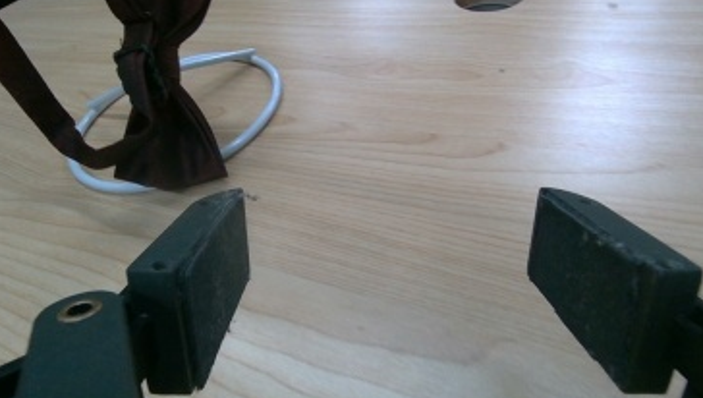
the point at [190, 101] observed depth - 197 millimeters
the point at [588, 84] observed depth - 217 millimeters
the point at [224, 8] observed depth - 373 millimeters
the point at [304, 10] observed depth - 339 millimeters
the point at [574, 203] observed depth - 88 millimeters
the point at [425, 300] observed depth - 153 millimeters
